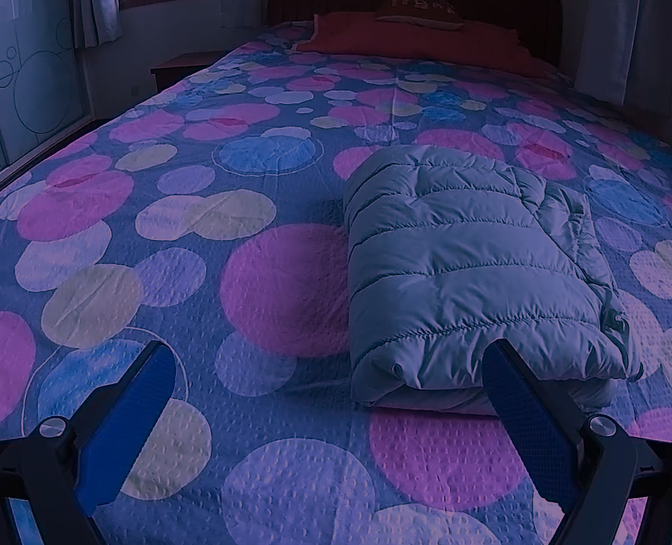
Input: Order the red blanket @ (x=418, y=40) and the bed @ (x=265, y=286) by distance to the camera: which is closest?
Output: The bed
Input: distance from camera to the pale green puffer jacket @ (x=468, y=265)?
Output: 26.9 cm
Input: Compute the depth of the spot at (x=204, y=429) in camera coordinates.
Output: 23.8 cm
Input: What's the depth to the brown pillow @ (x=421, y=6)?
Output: 127.4 cm
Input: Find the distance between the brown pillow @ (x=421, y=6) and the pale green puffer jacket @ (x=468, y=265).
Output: 147.9 cm
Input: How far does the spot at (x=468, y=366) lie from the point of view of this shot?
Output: 22.2 cm
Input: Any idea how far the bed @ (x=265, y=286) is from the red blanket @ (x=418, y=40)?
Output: 135.3 cm
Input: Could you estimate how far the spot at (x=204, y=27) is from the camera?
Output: 175.6 cm
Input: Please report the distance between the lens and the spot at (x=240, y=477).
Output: 21.2 cm
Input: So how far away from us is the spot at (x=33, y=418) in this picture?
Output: 21.5 cm
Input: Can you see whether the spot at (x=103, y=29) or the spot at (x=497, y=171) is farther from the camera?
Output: The spot at (x=103, y=29)
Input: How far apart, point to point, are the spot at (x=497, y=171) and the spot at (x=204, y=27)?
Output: 206.1 cm
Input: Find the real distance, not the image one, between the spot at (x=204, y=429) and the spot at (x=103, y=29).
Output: 244.6 cm
